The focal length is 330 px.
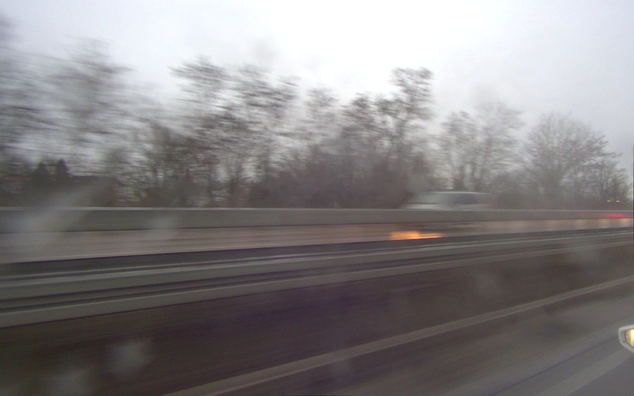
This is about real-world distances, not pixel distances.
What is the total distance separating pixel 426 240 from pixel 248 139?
20298 millimetres

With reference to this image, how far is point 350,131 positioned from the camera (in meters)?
22.0

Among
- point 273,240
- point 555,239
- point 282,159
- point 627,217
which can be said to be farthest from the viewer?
point 282,159

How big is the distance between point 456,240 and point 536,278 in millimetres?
1869

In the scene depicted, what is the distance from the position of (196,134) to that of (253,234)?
2167 centimetres

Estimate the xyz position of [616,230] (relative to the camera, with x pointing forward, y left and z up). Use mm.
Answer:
(7880, -7206, -711)

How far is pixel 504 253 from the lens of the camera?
5.43 metres

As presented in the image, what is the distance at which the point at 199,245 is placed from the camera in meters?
3.47

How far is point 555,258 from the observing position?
7920 mm

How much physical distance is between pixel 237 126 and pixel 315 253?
57.6 feet

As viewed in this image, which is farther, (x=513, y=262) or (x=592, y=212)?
(x=592, y=212)

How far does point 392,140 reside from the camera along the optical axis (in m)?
29.0

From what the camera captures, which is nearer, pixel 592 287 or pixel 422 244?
pixel 422 244

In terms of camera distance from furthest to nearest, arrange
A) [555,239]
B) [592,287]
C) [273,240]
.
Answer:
[555,239], [592,287], [273,240]

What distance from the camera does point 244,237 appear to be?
358cm

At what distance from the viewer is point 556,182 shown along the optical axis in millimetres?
40911

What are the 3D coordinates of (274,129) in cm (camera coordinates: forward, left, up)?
(2035, 282, 425)

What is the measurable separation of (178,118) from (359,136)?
12664 mm

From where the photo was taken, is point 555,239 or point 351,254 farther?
point 555,239

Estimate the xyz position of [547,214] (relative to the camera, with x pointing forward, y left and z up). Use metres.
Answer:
(6.56, -4.61, -0.27)

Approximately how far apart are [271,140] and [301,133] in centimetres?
516

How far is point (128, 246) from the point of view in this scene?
2.97 meters

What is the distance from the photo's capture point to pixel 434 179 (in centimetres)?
3234
